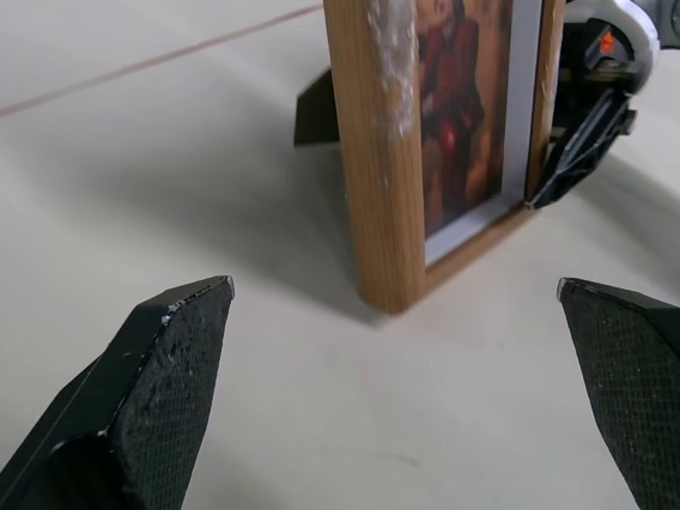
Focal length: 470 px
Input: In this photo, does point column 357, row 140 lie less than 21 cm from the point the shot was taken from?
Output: yes
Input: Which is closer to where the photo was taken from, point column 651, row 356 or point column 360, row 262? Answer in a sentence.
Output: Of point column 651, row 356 and point column 360, row 262, the shallower in depth is point column 651, row 356.
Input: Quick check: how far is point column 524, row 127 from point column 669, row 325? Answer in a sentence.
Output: The distance from point column 524, row 127 to point column 669, row 325 is 16.5 cm.
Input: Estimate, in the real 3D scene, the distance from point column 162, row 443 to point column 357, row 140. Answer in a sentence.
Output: Taking depth into account, point column 162, row 443 and point column 357, row 140 are 11.7 cm apart.
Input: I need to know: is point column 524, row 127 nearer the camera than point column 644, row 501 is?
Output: no
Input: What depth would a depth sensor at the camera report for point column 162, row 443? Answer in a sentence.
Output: Seen from the camera, point column 162, row 443 lies at a depth of 6.7 cm.
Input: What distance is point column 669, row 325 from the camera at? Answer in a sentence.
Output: Point column 669, row 325 has a depth from the camera of 7.0 cm.
